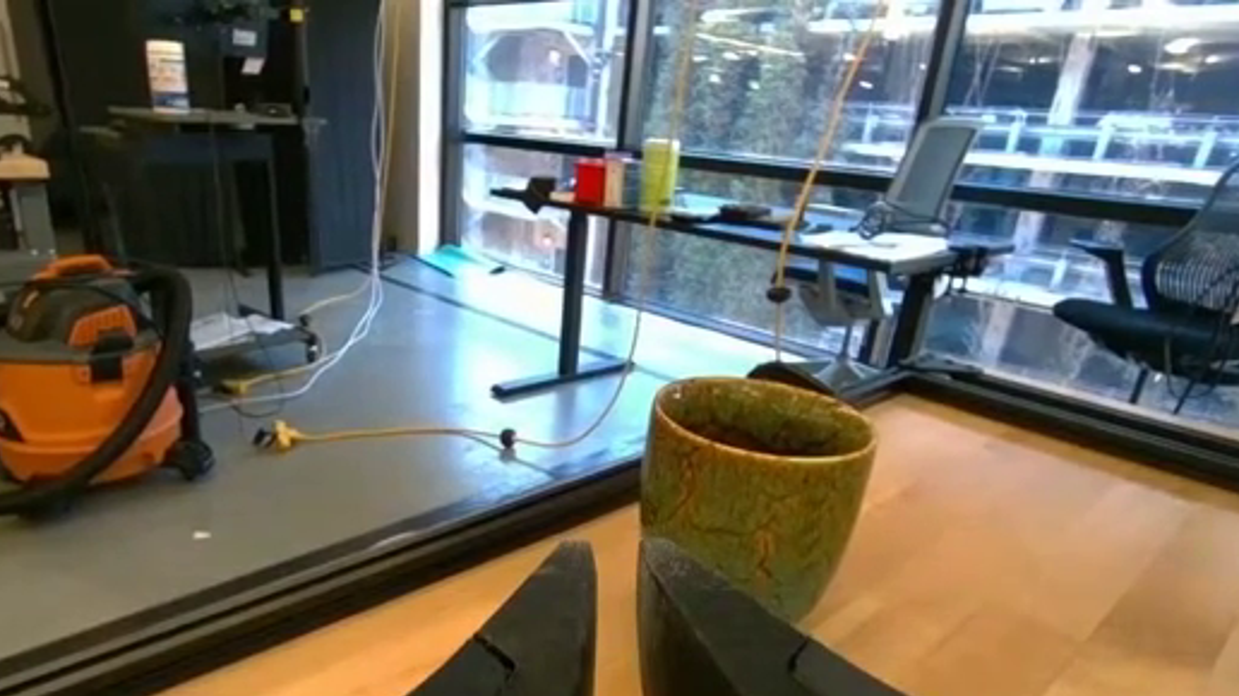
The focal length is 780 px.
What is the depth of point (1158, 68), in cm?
269.7
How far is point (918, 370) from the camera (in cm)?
79.0
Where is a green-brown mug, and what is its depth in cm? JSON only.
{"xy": [738, 454], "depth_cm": 31.6}
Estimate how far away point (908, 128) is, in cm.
331.0
